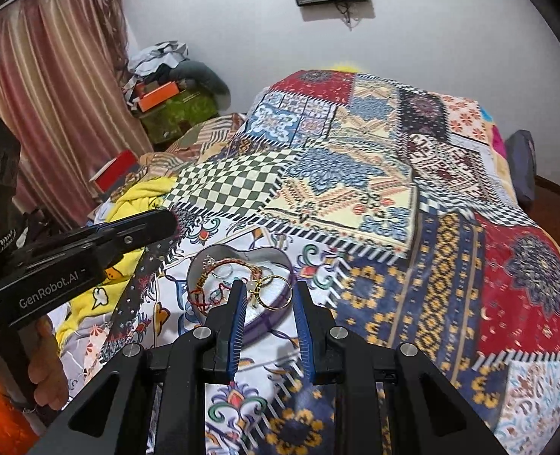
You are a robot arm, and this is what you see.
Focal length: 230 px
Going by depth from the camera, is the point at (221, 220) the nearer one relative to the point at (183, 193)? yes
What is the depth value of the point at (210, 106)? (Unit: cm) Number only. 155.8
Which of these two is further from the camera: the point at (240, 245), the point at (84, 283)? point at (240, 245)
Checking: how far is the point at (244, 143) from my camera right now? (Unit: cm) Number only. 53.3
